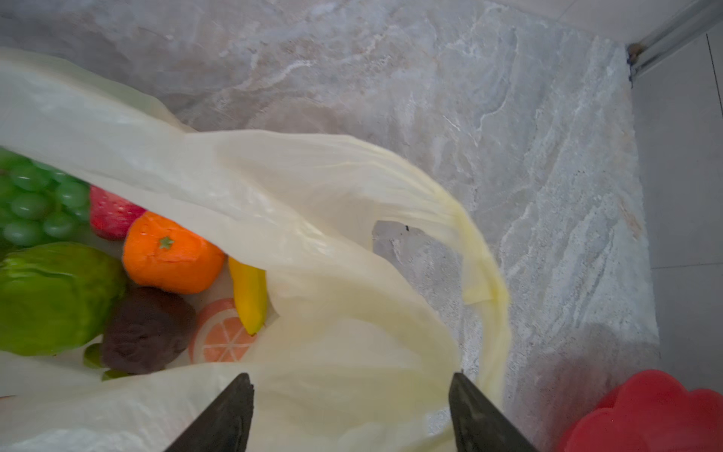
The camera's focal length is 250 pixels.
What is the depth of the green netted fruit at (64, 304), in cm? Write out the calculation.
Real span ≈ 7.4 cm
Opposite edges: (64, 242), (64, 350)
Apparent span = 350 - 242 = 108 px
Distance from the camera = focal length × real span / apparent span = 250 × 7.4 / 108 = 17.1 cm
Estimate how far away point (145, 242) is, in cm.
19.0
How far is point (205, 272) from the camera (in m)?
0.207
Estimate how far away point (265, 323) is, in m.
0.231
